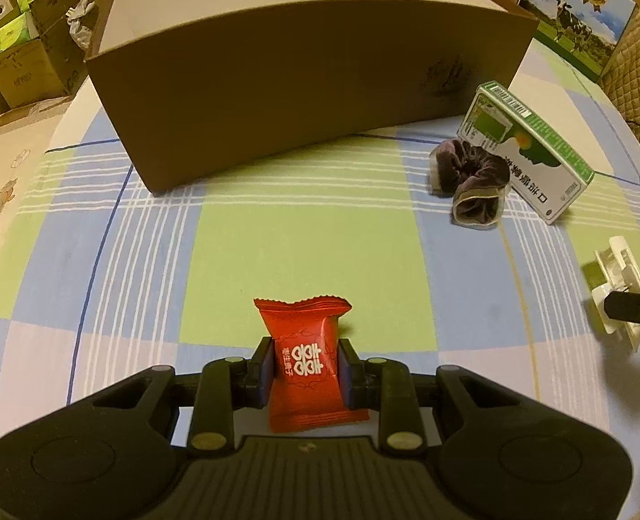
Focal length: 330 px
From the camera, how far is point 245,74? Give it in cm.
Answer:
~16.7 cm
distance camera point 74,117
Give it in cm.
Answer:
~26.4 cm
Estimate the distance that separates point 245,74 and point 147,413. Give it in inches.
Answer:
~6.9 in
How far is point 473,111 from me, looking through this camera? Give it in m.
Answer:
~0.237 m
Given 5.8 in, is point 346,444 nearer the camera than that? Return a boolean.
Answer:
true
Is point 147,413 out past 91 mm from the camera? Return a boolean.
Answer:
false
